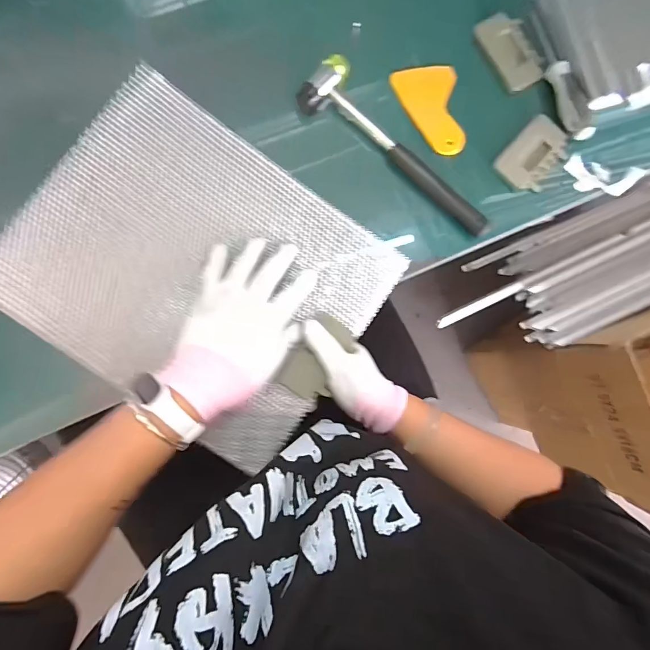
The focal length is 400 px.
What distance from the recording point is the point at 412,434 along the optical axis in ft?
1.298

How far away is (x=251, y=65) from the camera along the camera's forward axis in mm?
1188

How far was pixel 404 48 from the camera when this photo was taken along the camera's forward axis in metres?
1.067

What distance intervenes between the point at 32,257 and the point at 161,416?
0.213 metres

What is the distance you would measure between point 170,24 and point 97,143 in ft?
2.914

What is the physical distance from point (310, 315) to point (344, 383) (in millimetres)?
78

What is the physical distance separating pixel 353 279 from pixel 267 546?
25.7 centimetres

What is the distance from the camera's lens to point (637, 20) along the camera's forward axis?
0.367 m

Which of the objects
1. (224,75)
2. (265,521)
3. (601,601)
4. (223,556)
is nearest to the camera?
(601,601)

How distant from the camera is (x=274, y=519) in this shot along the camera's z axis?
0.275m

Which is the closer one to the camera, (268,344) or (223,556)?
(223,556)

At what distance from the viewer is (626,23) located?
0.377 m

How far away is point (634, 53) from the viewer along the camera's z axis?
38.0 centimetres

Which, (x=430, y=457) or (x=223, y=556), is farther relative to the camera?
(x=430, y=457)

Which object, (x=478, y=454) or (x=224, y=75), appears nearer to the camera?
(x=478, y=454)

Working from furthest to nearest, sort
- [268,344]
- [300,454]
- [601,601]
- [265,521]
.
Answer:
[268,344] > [300,454] > [265,521] > [601,601]

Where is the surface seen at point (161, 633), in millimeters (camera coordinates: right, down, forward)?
(-86, 163, 208)

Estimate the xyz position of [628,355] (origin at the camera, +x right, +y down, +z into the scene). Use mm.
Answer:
(382, 38, 490)

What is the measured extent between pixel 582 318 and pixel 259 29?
1.112 metres

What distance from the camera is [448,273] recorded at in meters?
1.094

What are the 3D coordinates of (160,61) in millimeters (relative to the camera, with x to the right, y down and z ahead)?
(-434, -696, 1076)

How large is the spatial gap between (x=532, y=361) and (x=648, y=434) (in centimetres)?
21.9

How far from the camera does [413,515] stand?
24.6cm
